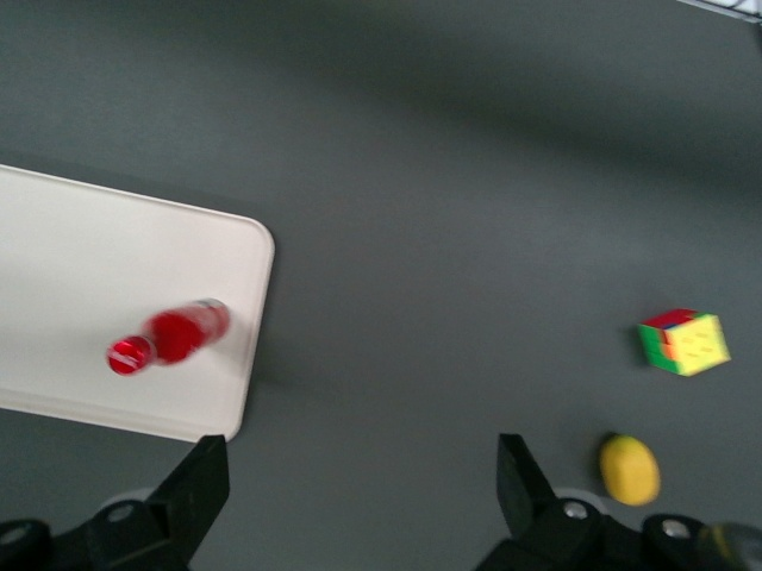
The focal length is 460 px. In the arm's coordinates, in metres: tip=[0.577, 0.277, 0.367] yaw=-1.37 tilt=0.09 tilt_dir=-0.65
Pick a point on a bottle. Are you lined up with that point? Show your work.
Bottle: at (179, 332)
Going straight down, the gripper lands at: (357, 309)
Error right in the image ≈ -0.155 m
Error up in the image ≈ 0.001 m
Image right, in the arm's axes = (cos(yaw), sin(yaw)) = (cos(-1.37), sin(-1.37)) = (0.199, -0.980)
Image up, in the arm's axes = (-sin(yaw), cos(yaw)) = (0.980, 0.199)
Move = error right · image right + error up · image up = -0.155 · (0.199, -0.980) + 0.001 · (0.980, 0.199) = (-0.030, 0.152) m
Goal = tip + move = (0.577, 0.277) + (-0.030, 0.152) = (0.547, 0.429) m
Distance to move = √((-0.030)² + 0.152²) = 0.155 m
Lined up (within 0.02 m)? 0.155 ≥ 0.02, so no
